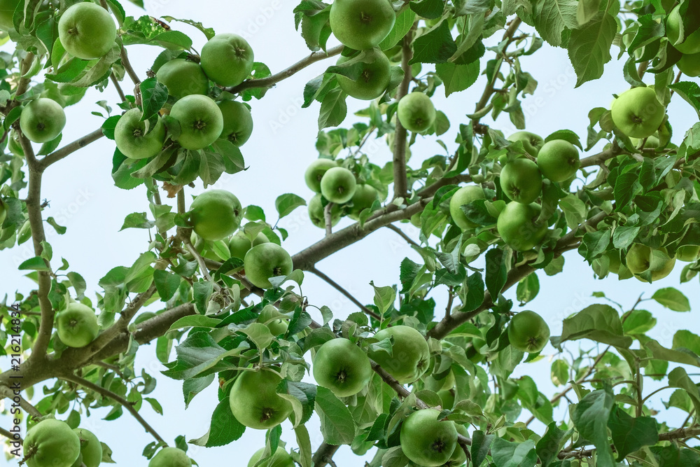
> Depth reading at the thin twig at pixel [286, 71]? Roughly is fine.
I'd say 99 cm.
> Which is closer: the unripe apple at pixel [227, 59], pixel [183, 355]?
Pixel [183, 355] is in front.
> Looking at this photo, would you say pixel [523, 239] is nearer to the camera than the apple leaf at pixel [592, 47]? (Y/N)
N
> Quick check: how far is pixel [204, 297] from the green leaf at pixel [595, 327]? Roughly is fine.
It comes to 42 cm.
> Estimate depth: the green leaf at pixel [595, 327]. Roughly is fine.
Close to 90 cm.
